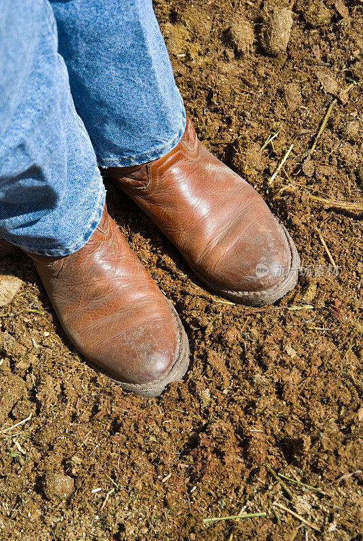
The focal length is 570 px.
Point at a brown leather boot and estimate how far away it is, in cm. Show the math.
Location: (116, 312)
Edges: (75, 252), (166, 385)
Span in the image = √((166 - 75)² + (385 - 252)²) = 161 px
Physical span ≈ 17.4 cm
Distance = focal length × physical span / span in the image = 570 × 17.4 / 161 = 61.6 cm
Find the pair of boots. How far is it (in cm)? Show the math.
Location: (205, 243)
Edges: (77, 348), (252, 188)
Span in the image = √((252 - 77)² + (348 - 188)²) = 237 px
Physical span ≈ 26.1 cm
Distance = focal length × physical span / span in the image = 570 × 26.1 / 237 = 62.8 cm
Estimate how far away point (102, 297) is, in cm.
61.9
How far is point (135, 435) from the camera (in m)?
0.60
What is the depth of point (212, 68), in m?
0.73
